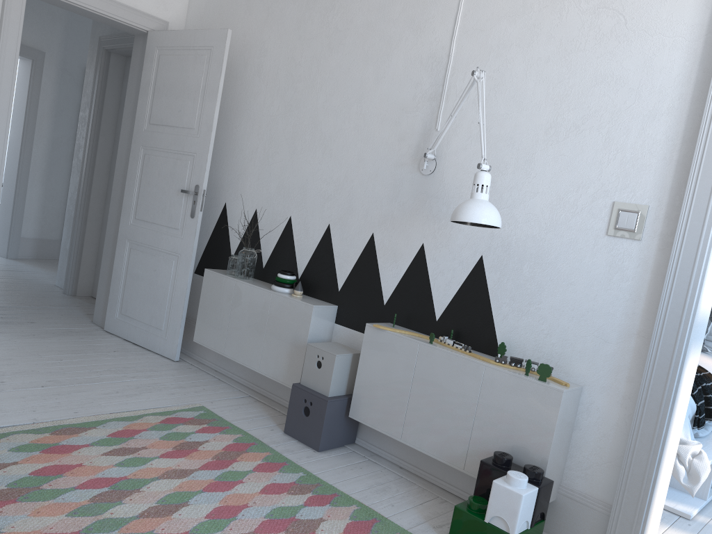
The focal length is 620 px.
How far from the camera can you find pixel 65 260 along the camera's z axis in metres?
5.45

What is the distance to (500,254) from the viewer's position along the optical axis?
8.59 feet

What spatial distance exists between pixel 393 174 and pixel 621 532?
181 centimetres

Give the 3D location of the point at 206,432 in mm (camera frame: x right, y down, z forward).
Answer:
(-683, 734, 2825)

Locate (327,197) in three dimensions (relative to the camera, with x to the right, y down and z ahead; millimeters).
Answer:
(-156, -404, 3326)

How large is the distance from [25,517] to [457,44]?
251cm

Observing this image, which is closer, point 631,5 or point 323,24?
point 631,5

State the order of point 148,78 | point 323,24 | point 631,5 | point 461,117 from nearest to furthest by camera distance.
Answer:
point 631,5
point 461,117
point 323,24
point 148,78

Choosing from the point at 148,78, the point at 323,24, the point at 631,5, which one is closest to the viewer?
the point at 631,5

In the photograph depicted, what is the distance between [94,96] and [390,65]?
311cm

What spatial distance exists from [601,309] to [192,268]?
246 centimetres

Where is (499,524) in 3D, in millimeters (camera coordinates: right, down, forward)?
(489, 860, 2101)

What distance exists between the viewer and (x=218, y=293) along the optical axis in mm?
3632

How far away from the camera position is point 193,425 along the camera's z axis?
2.88m

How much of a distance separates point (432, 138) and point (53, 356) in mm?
2452

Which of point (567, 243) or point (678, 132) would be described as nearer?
point (678, 132)

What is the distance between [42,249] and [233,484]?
5.46 meters

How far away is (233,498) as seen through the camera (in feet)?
7.43

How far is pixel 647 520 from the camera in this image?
217 centimetres

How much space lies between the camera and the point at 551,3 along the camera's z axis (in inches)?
99.6

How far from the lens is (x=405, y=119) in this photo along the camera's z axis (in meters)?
3.00

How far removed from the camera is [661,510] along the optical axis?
2.30 metres
